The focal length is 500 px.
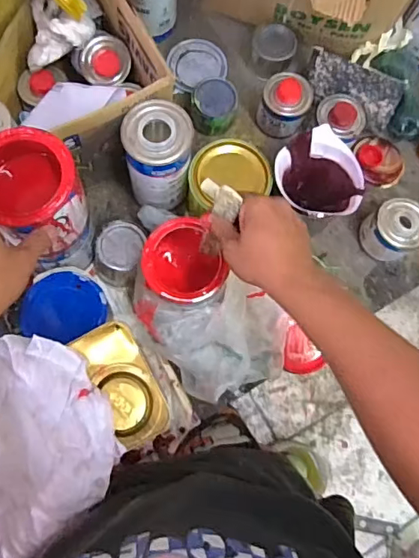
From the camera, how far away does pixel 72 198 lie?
511 mm

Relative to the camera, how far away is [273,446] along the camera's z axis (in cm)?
143.4

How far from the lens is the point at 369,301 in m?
0.76

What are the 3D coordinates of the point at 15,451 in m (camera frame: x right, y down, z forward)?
(-0.158, 0.136, 0.419)

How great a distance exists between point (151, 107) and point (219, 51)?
32.0cm

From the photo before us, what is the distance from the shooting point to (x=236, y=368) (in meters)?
0.65

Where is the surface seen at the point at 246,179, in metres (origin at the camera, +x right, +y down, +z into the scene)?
(0.046, -0.129, 0.631)

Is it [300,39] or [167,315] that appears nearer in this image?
[167,315]

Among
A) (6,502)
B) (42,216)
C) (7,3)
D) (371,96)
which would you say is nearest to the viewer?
(6,502)

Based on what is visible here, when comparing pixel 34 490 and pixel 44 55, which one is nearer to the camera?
pixel 34 490

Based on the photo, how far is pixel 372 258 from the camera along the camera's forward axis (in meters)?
0.77

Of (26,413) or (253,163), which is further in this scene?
(253,163)

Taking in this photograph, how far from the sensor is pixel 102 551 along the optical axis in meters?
0.35

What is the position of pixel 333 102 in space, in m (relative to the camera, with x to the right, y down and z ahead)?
(0.179, -0.257, 0.712)

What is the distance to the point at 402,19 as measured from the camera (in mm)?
768

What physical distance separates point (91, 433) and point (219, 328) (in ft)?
0.78

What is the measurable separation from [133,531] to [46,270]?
1.155 ft

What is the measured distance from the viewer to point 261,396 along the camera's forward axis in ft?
4.73

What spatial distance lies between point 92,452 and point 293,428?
3.550 feet

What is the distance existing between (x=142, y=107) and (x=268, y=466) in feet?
1.37

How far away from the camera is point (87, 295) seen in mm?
603

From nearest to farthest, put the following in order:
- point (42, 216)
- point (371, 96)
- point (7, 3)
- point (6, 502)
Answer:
point (6, 502), point (42, 216), point (7, 3), point (371, 96)

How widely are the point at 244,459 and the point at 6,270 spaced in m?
0.33
